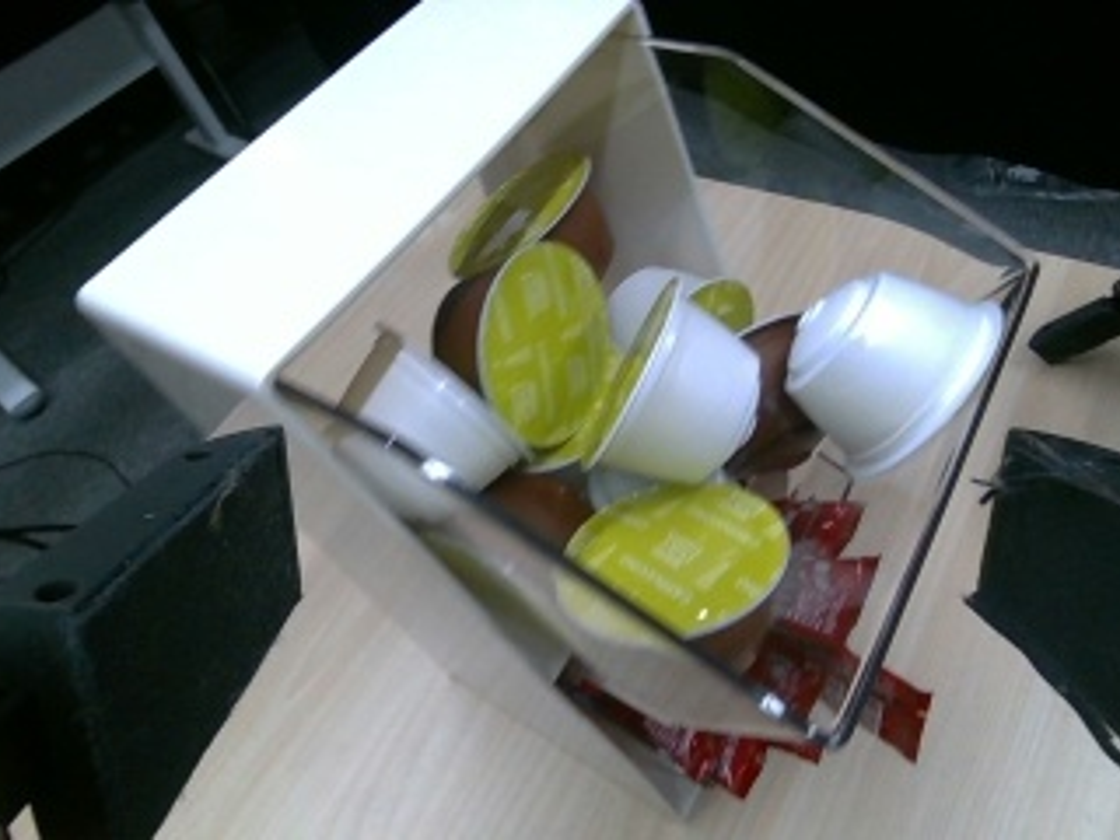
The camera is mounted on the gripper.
Looking at the picture, what's the actual width of the small white cup at (897, 341)?
Answer: about 4.4 centimeters
